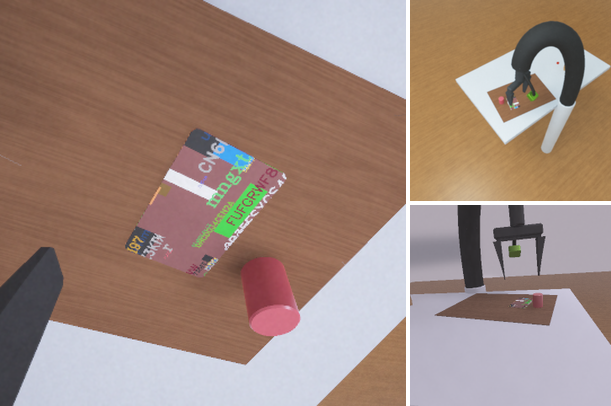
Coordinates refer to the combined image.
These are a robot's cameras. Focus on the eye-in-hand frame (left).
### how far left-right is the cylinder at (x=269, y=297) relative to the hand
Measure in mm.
right by 28 mm

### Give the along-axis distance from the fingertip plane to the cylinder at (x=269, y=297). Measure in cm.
4.4 cm

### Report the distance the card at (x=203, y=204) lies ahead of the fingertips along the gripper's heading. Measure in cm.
7.1 cm

